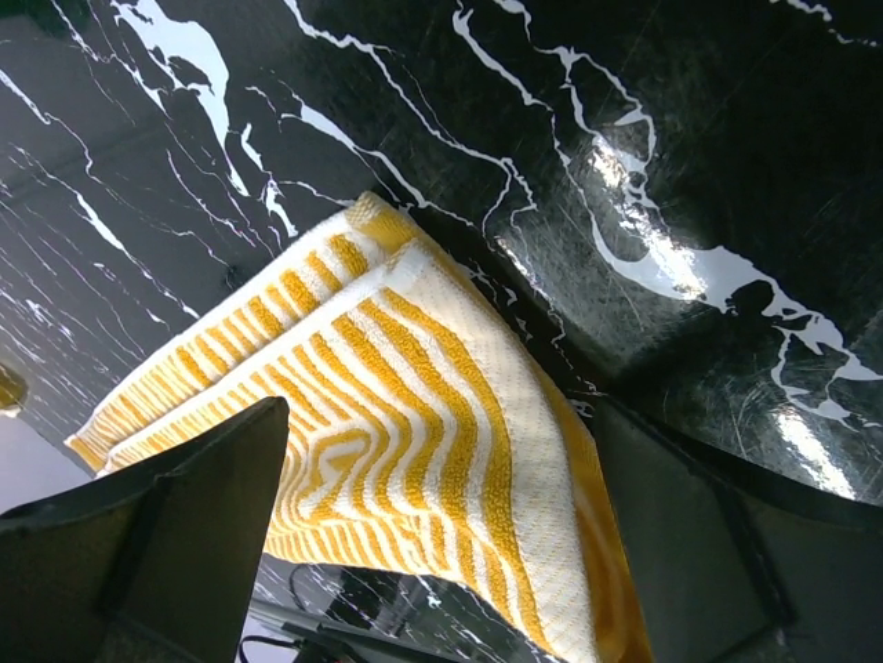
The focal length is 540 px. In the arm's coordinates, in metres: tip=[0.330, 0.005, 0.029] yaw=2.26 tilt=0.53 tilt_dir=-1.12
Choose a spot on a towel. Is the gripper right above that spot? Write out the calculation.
Towel: pixel (439, 459)
Spot straight below the gripper: (459, 381)
Gap right in the image ~ 0.000 m
Gap up in the image ~ -0.026 m
Image right, in the arm's axes = (cos(yaw), sin(yaw)) = (cos(2.26), sin(2.26)) = (-0.636, 0.772)
Image up, in the arm's axes = (-sin(yaw), cos(yaw)) = (-0.772, -0.636)
Move = gap right * image right + gap up * image up = 0.000 * (-0.636, 0.772) + (-0.026) * (-0.772, -0.636) = (0.020, 0.017) m
New position = tip + move = (0.330, 0.005) + (0.020, 0.017) = (0.350, 0.022) m
Length of the move = sqrt(0.020**2 + 0.017**2) = 0.026 m
Lined up (within 0.02 m)? 0.026 >= 0.02, so no
